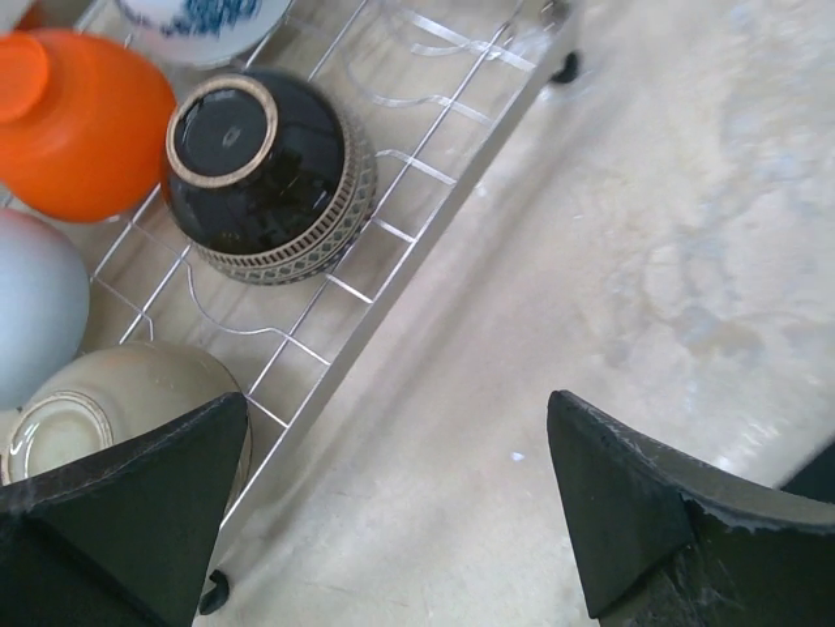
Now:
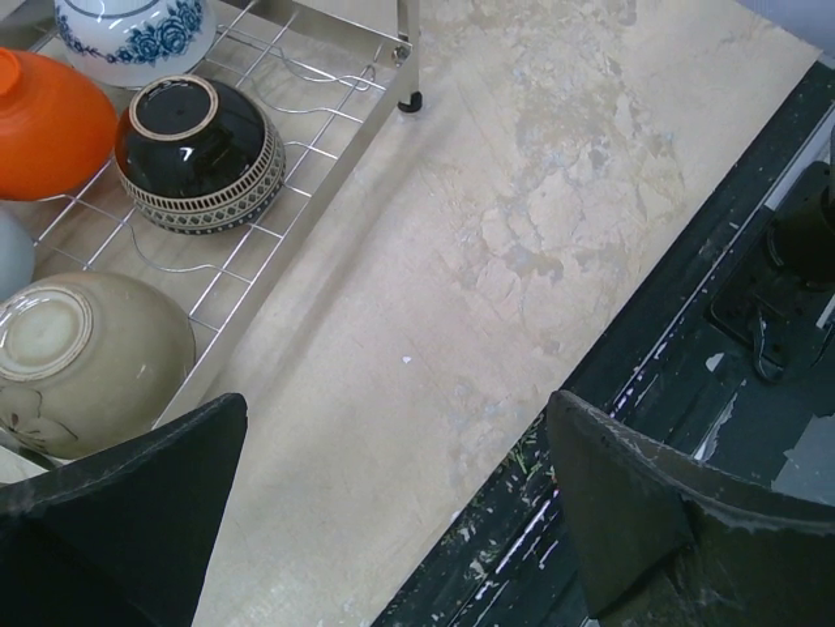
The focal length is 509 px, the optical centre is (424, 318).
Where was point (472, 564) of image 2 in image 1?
out of view
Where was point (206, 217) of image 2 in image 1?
[269, 273]
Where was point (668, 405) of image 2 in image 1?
out of view
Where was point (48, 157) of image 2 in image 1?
[94, 178]
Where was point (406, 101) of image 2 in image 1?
[557, 68]
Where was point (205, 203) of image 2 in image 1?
[265, 259]
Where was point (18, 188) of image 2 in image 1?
[69, 212]
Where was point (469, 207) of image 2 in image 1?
[630, 239]
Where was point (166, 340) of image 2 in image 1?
hidden
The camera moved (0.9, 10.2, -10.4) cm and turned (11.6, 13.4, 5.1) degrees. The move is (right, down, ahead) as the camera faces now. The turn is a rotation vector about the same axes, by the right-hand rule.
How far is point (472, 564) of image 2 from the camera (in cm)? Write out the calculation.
Same point in image 1: out of view, so can't triangulate
Estimated depth ≈ 32.8 cm
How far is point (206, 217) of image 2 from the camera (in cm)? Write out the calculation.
Same point in image 1: (269, 273)
Lens distortion: small
With the camera's turn undone = (269, 273) rotated by (-11.6, -13.4, -5.1) degrees = (125, 399)
Parallax in y = 399 - 217 = 182 px
Pixels from centre = 399 - 318 = 81 px
Depth = (focal length · move down - pixels from centre · move ahead) / parallax = (509 · 10.2 - 81 · (-10.4)) / 182 = (5191.8 - (-842.4)) / 182 = 6034.2 / 182 = 33.2 cm
